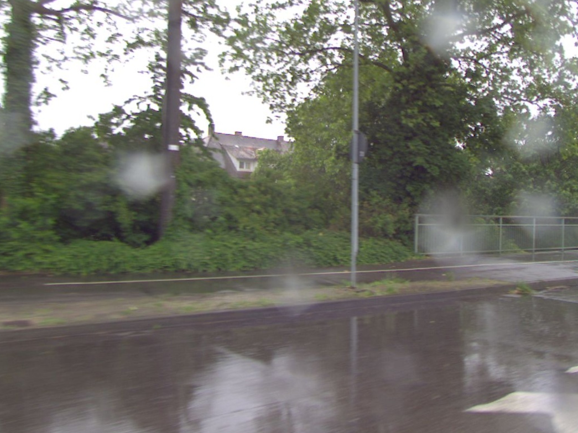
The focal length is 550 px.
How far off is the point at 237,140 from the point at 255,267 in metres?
57.8

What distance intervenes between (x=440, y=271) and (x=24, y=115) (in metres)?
10.1

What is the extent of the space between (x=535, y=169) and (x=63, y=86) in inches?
1231

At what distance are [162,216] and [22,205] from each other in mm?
3169

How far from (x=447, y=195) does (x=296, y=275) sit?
701 cm

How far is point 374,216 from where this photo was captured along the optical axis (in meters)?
16.9

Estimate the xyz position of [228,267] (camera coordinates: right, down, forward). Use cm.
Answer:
(-145, 116, 1302)

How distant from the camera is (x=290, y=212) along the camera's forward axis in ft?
50.6

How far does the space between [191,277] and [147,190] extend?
12.0ft

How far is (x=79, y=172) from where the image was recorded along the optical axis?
41.3ft

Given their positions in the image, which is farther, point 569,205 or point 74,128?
point 569,205

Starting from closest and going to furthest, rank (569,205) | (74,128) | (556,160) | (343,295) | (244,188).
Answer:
(343,295) < (74,128) < (244,188) < (569,205) < (556,160)

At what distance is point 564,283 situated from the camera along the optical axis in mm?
12852

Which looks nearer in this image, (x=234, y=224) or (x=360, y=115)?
(x=234, y=224)

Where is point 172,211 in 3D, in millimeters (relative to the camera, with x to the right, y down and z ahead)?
(-2851, -117, 13489)

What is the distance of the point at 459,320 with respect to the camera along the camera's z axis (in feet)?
60.3

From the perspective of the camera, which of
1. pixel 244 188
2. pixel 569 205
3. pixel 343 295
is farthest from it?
pixel 569 205

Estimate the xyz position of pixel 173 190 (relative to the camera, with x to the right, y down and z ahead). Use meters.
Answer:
(-2.84, -0.61, 13.47)

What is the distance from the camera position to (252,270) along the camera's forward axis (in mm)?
13431

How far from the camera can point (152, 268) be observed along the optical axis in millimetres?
12377

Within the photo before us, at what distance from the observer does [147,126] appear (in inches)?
558

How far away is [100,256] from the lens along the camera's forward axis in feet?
39.0

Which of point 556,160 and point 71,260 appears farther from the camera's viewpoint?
point 556,160
